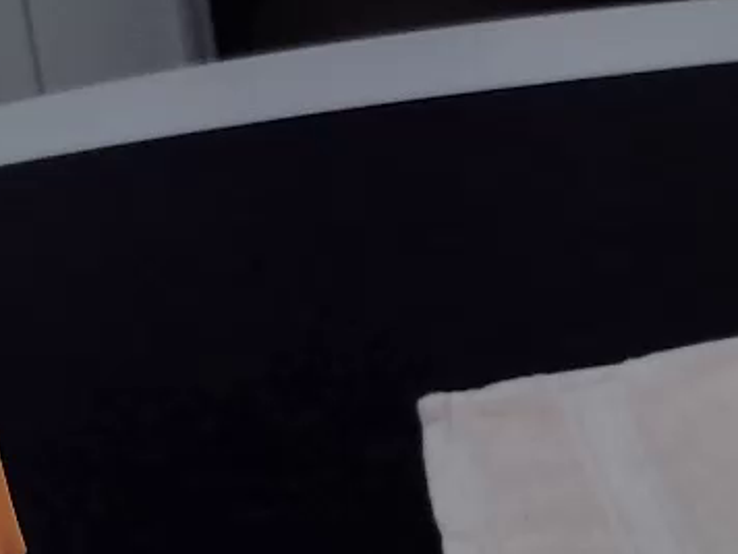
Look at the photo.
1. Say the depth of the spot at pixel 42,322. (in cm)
~61.4 cm
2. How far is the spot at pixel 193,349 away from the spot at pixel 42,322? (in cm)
~10.6 cm
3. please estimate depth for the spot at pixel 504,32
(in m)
~1.061 m
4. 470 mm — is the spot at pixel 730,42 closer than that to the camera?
no
